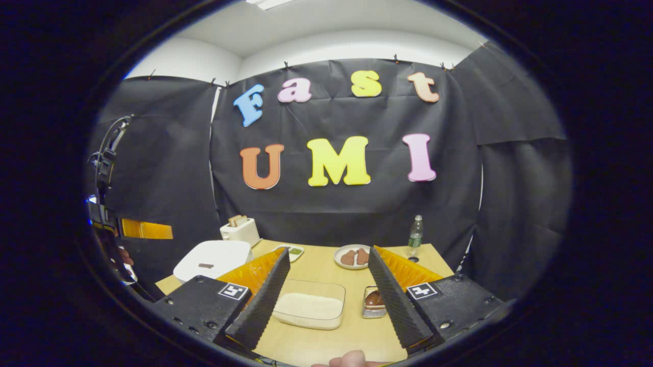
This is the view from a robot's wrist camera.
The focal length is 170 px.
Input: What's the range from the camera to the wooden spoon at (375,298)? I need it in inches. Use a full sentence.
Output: Seen from the camera, the wooden spoon at (375,298) lies at a depth of 13.1 in.
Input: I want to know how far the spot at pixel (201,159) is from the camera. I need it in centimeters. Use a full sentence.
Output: From the lens, the spot at pixel (201,159) is about 85.6 cm away.
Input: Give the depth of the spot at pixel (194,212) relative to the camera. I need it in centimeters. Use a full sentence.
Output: In this image, the depth of the spot at pixel (194,212) is roughly 84.2 cm.
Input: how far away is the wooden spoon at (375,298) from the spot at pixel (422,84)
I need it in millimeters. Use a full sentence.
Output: A straight line from the spot at pixel (422,84) to the wooden spoon at (375,298) would be 1379 mm long.
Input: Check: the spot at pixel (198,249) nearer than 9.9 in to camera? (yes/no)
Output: no
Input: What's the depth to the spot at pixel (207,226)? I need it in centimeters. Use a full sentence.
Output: The range from the camera to the spot at pixel (207,226) is 87.4 cm.
